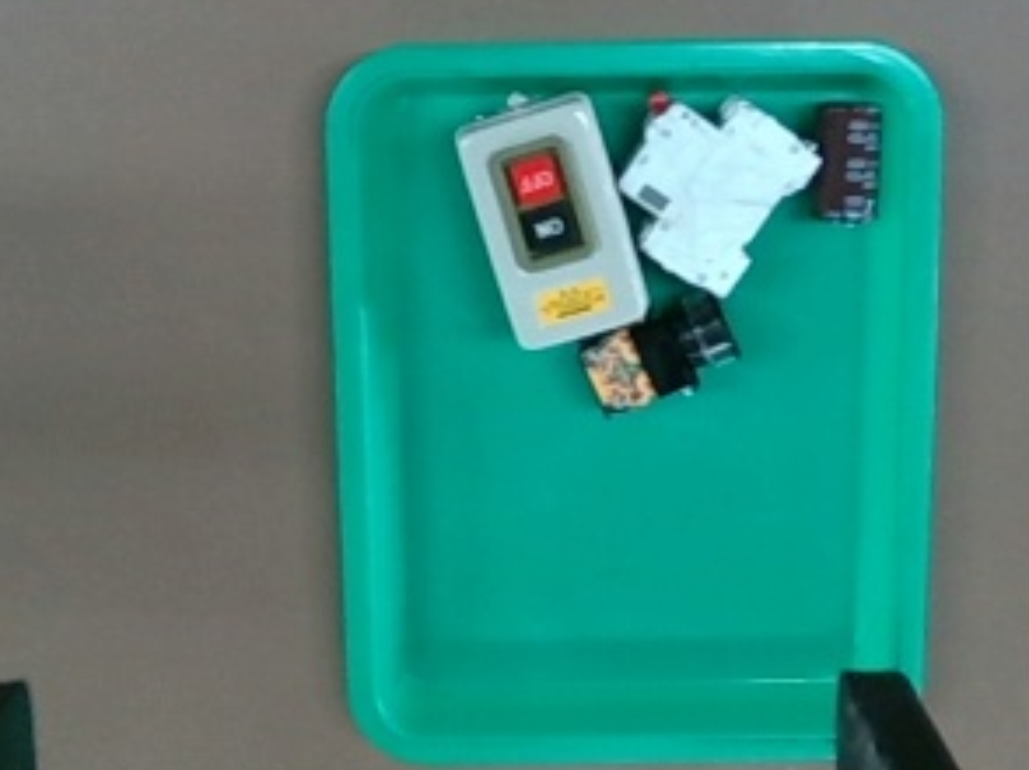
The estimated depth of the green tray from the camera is sixty-four centimetres.
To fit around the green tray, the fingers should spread twenty-seven centimetres.
